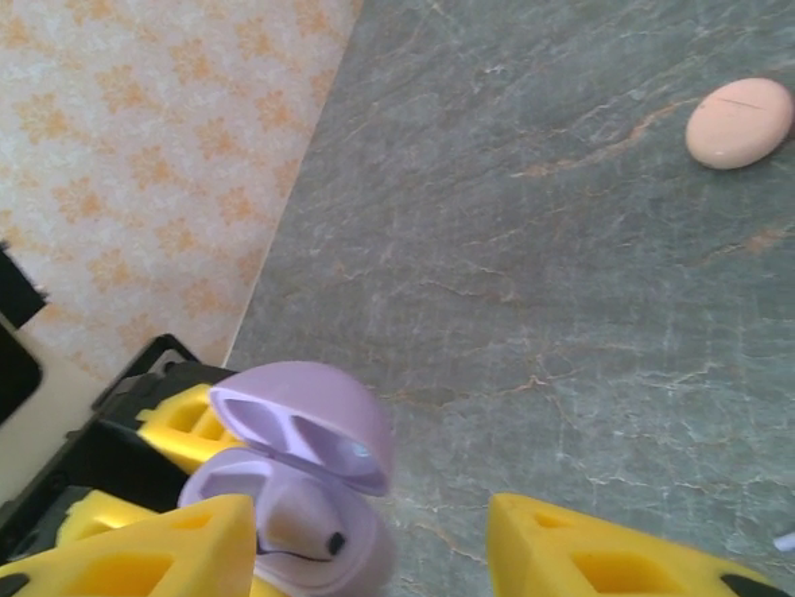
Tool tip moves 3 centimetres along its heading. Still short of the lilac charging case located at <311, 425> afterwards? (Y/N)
N.

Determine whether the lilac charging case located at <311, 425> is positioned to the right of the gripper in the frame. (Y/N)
N.

